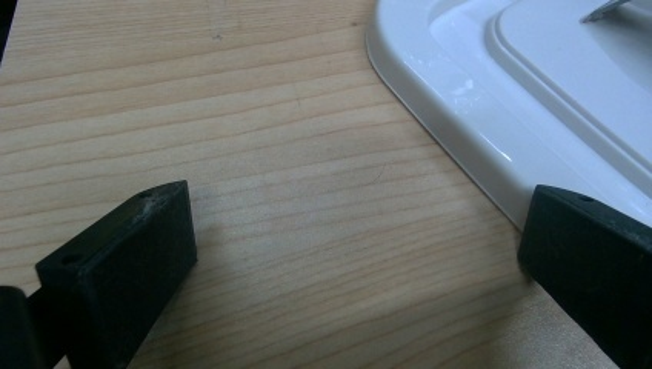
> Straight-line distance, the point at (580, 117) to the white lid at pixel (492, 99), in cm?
3
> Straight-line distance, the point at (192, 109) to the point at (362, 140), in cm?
6
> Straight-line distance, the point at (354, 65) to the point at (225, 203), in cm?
7
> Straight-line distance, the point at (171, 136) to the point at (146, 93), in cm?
2
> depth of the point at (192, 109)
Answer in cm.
12
